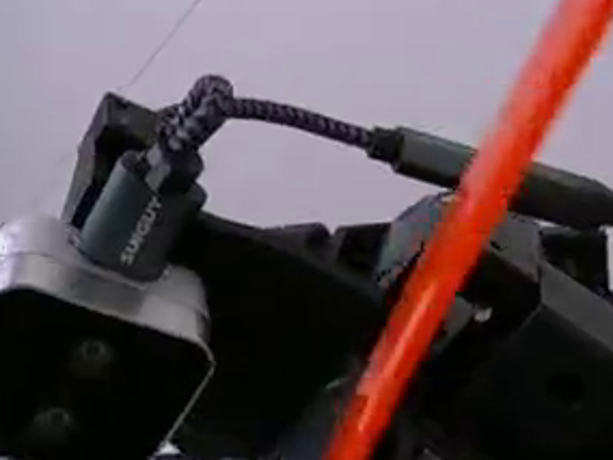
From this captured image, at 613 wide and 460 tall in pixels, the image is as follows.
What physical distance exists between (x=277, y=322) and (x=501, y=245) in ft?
0.151

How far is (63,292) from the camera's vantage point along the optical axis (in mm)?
137

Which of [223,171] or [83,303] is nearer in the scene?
[83,303]

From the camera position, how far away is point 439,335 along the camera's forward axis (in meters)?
0.152

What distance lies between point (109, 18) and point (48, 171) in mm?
154

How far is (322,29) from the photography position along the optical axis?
0.760m

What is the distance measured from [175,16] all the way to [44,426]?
662mm

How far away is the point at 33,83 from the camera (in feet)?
2.606

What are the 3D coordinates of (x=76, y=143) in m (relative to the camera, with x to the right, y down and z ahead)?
(-0.217, -0.080, 0.801)

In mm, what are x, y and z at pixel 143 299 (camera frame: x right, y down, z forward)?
(-29, 12, 147)

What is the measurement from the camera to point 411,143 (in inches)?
7.89

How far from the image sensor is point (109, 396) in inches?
5.88

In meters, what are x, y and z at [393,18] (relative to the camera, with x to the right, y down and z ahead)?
(0.075, -0.182, 0.753)

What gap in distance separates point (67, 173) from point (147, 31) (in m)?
0.154

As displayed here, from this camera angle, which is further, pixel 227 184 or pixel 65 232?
pixel 227 184

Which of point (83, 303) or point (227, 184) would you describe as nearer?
point (83, 303)

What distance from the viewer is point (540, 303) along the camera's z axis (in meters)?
0.138

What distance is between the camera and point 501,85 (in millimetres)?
755

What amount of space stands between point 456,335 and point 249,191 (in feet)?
2.139

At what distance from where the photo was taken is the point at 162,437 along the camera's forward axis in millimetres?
157

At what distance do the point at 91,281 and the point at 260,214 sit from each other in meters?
0.655
